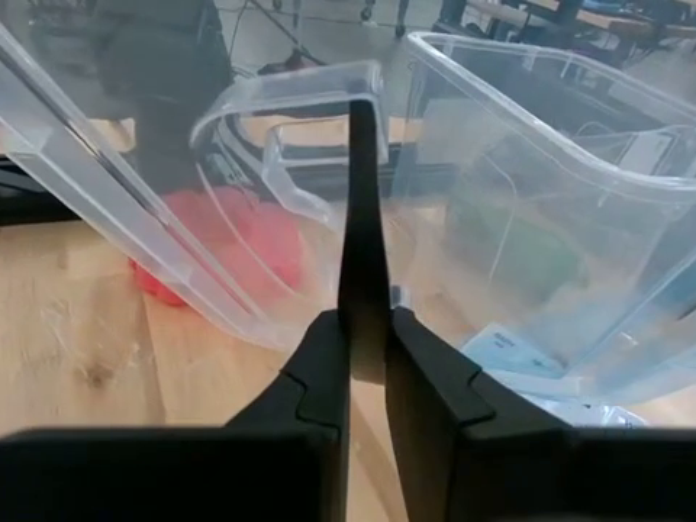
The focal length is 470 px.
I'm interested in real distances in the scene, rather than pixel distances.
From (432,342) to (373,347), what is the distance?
0.014 metres

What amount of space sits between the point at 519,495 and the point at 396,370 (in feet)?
0.134

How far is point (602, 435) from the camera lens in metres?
0.038

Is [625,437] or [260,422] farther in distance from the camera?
[260,422]

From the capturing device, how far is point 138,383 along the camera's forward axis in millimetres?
256

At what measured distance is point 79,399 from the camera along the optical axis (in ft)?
0.790

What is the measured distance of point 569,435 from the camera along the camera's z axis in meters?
0.042

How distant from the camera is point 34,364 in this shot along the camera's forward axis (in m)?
0.251

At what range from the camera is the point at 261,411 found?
0.063 m

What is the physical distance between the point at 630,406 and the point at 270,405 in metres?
0.324

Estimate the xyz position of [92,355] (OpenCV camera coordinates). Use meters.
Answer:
(-0.149, 0.055, 0.264)

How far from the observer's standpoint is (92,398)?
0.797ft

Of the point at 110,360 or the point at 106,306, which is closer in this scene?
the point at 110,360

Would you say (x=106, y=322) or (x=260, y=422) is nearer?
(x=260, y=422)

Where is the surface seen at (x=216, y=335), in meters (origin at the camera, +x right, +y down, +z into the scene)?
(-0.084, 0.047, 0.295)

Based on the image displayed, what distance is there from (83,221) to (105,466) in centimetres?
38.1

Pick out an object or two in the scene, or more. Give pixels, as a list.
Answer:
- red disc [224,248]
- tub [667,189]
- bandage [522,248]

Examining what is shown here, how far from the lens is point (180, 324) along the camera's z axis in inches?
11.69
